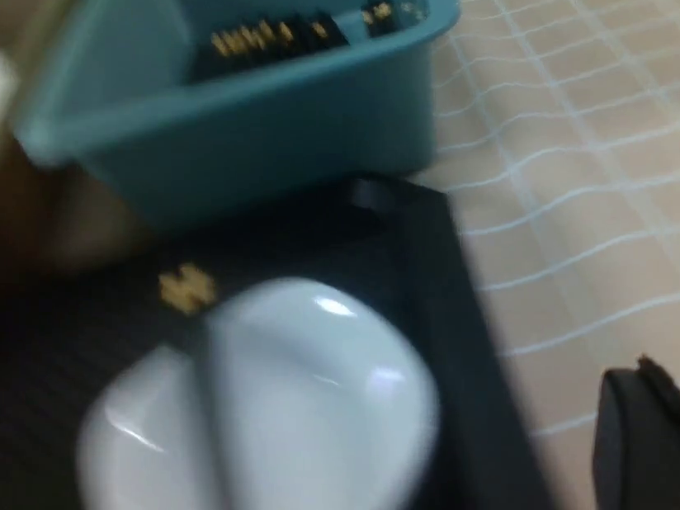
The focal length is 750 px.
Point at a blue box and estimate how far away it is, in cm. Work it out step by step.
Position in the image: (219, 144)
Opposite edges: (19, 115), (458, 9)
Size in pixels = sqrt((458 - 19)^2 + (115 - 9)^2) = 452 px
True size: about 22.3 cm
Depth = focal length * true size / size in pixels = 750 * 22.3 / 452 = 37.0 cm
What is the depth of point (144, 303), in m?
0.38
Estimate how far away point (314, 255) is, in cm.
38.8
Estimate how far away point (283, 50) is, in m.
0.55
